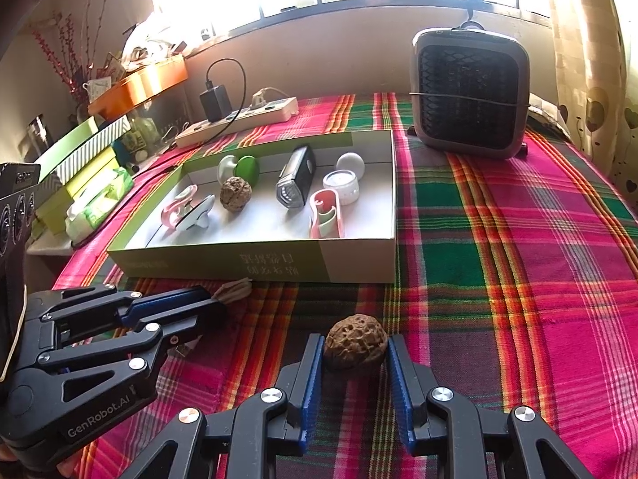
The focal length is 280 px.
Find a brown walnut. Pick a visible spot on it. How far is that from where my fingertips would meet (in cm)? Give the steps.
Where the fingertips would meet: at (355, 349), depth ≈ 12.9 cm
Brown walnut: at (355, 347), depth ≈ 10.6 cm
Forward = object depth − fingertip depth = 10.6 − 12.9 = -2.3 cm
Right of the fingertips ≈ 0.0 cm
Down from the fingertips ≈ -0.7 cm
Total distance = √(forward² + right² + down²) = √((-2.3)² + 0.0² + (-0.7)²) = 2.4 cm
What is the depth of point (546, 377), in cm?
10.8
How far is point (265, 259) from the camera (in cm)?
15.1
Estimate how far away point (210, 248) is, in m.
0.15
